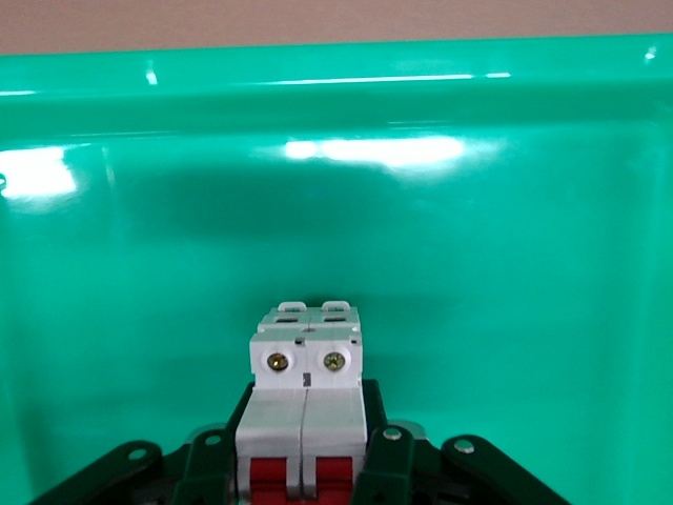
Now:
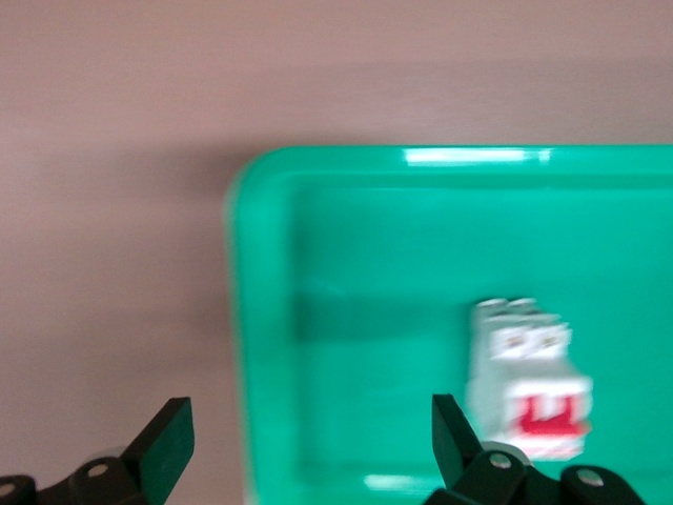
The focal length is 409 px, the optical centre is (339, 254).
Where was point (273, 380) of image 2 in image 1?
out of view
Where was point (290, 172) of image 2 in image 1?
out of view
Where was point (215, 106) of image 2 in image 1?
out of view
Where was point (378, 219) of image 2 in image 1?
[96, 185]
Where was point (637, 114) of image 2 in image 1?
[444, 18]
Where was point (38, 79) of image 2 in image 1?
out of view
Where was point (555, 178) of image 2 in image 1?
[317, 105]
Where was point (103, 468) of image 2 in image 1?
on the gripper
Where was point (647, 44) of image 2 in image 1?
out of view
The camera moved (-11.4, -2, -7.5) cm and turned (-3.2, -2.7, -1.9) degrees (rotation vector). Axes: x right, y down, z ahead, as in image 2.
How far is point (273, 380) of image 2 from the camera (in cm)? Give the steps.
Match in image 1: out of view, so can't triangulate
Depth by eye ≈ 24.8 cm
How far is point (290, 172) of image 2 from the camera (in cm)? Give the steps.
Match in image 1: out of view, so can't triangulate
Depth by eye ≈ 21.0 cm
